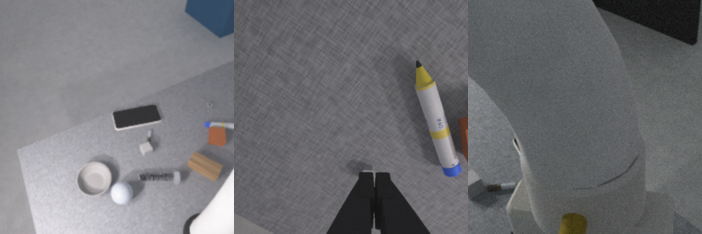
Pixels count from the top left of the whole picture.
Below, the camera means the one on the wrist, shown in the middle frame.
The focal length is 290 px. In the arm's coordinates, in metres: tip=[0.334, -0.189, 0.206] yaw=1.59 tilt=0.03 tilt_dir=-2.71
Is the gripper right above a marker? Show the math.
Marker: at (437, 122)
Where the gripper would land: (369, 97)
Offset right in the picture ≈ 0.061 m
Offset up in the picture ≈ -0.014 m
Picture right, in the arm's axes = (cos(yaw), sin(yaw)) = (cos(1.59), sin(1.59)) = (-0.019, 1.000)
Picture up, in the arm's axes = (-sin(yaw), cos(yaw)) = (-1.000, -0.019)
Move = offset right * picture right + offset up * picture up = 0.061 * (-0.019, 1.000) + (-0.014) * (-1.000, -0.019) = (0.013, 0.061) m
Target = tip + move = (0.334, -0.189) + (0.013, 0.061) = (0.347, -0.128) m
Distance to move = sqrt(0.013^2 + 0.061^2) = 0.062 m
Lined up (within 0.02 m)? 0.062 >= 0.02, so no
